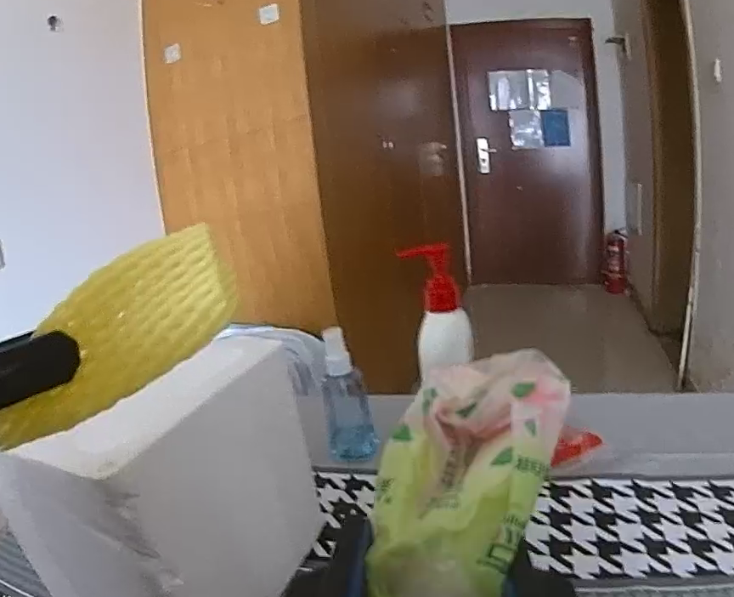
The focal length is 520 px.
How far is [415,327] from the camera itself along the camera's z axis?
97.65 inches

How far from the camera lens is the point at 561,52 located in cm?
331.8

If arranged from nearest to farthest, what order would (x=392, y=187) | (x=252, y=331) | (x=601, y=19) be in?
1. (x=252, y=331)
2. (x=392, y=187)
3. (x=601, y=19)

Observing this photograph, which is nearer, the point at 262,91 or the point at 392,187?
the point at 262,91

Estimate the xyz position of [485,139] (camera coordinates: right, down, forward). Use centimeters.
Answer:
(83.8, -120.4, 367.6)

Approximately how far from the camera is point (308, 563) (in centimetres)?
35.3

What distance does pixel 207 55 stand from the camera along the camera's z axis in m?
1.480

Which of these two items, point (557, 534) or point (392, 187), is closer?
point (557, 534)

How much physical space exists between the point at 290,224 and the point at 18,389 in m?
1.441

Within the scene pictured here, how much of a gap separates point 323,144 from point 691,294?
1539mm

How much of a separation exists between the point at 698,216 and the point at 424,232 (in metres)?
1.363

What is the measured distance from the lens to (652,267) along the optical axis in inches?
104.01

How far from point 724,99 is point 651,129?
113.4cm

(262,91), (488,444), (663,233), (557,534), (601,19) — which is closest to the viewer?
(488,444)

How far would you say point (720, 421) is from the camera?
439 millimetres

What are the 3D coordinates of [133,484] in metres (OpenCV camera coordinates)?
(-0.113, 0.082, 0.218)

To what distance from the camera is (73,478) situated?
8.48 inches

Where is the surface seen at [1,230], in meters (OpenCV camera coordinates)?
(-0.927, -0.220, 1.078)

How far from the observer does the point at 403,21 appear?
2.434 meters

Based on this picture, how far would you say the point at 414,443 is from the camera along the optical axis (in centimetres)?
12.1

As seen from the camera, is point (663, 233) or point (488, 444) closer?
point (488, 444)

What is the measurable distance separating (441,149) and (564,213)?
1.097 meters

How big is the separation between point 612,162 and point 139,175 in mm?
3155
